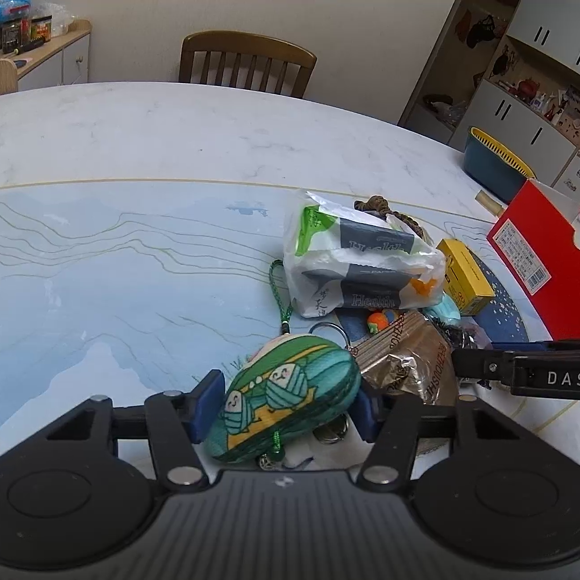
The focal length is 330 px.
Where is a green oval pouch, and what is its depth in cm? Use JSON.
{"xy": [300, 381], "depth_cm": 11.7}
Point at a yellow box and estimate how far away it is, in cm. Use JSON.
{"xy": [469, 288], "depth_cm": 26.6}
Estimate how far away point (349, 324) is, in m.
0.239
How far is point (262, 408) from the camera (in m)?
0.120
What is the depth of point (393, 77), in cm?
113.0
